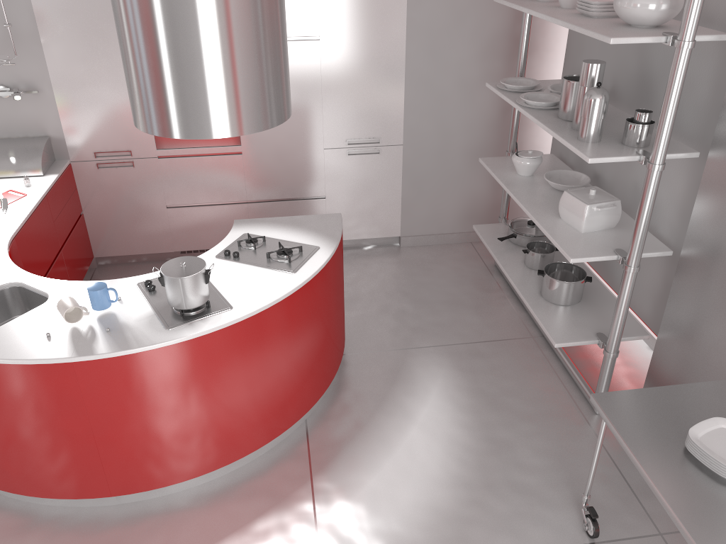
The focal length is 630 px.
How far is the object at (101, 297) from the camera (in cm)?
272.6
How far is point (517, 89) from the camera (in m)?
3.915
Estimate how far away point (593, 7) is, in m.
3.066
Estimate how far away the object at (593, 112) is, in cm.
296.0
